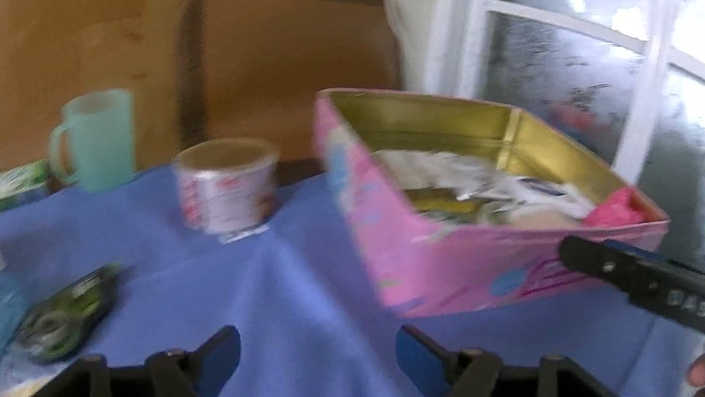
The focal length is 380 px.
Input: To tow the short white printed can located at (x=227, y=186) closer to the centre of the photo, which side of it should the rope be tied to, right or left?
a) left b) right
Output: b) right
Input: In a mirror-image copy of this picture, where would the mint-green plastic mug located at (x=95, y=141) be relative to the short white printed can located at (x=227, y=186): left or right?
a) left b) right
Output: b) right
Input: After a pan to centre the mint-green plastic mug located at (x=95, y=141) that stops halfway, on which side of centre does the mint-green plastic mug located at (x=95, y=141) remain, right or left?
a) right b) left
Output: b) left
